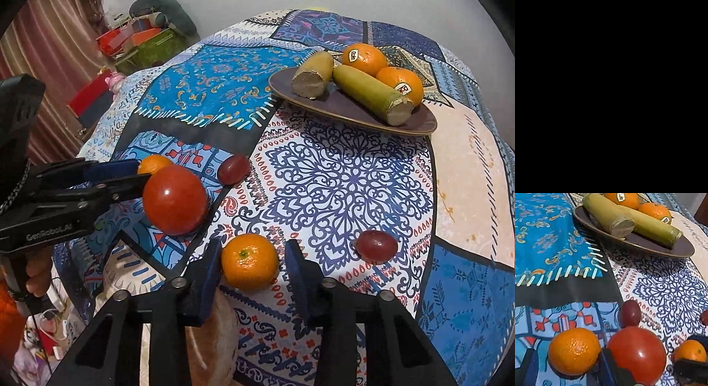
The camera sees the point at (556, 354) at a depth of 0.108 metres.
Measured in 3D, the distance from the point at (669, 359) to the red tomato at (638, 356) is 0.066 metres.
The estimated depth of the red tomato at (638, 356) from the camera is 0.115 metres.
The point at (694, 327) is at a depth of 0.203 metres.
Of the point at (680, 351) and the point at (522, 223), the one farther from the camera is the point at (522, 223).
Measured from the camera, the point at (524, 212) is 0.221 metres away.
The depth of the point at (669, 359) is 0.164 metres.
